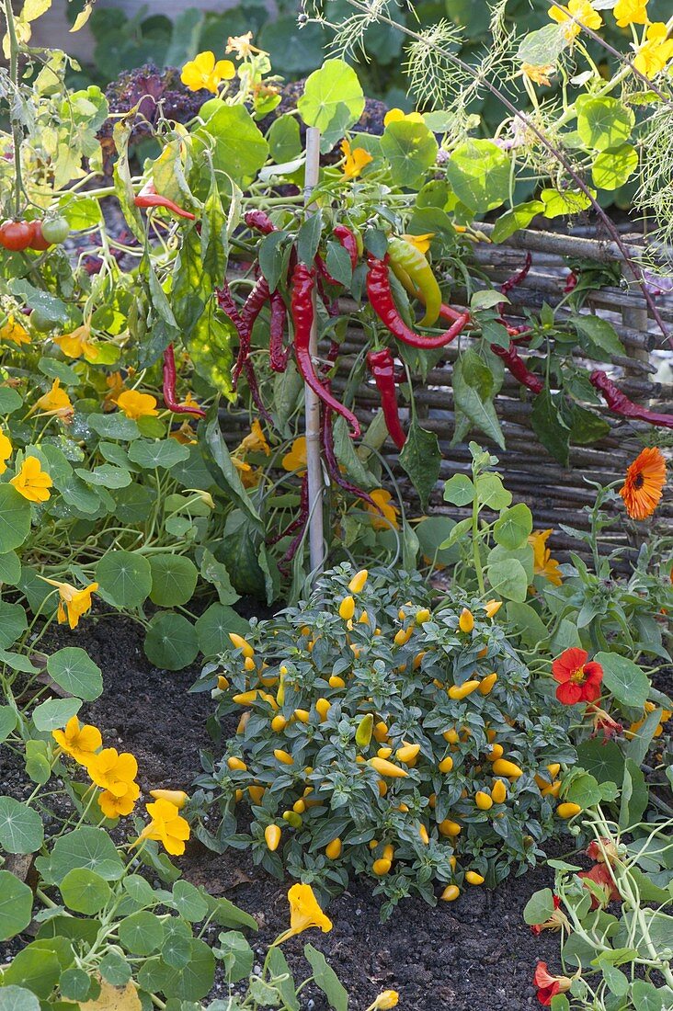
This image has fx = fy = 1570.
- Estimate the distance between the camera and the orange calendula flower @ (644, 483).
- ~1.48 m
- Estimate the distance between the camera and the point at (326, 838).
- ~1.28 m
- Estimate the distance between the camera and the red chili pepper @ (303, 342).
- ~1.48 m
- Estimate the distance between the camera and the round green leaf @ (171, 641).
- ~1.49 m
- Estimate the distance between the camera and the wooden plant support stake @ (307, 391).
- ~1.51 m
- Estimate the distance between the camera and the green leaf @ (332, 101).
- ~1.49 m
- What is the distance between the camera and the point at (471, 671)?
- ~1.32 m
- How far is the ornamental pepper plant @ (383, 741) located from the round green leaf @ (171, 641)?
- ~0.28 m
